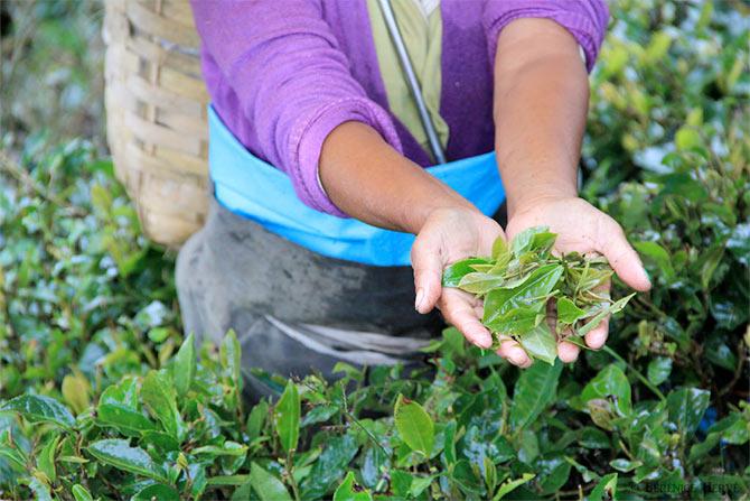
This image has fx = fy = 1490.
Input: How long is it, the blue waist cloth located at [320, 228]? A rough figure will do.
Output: around 1 ft
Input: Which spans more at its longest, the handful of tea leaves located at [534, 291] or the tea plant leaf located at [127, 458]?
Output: the handful of tea leaves
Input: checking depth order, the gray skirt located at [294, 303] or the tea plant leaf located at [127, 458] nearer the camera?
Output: the tea plant leaf
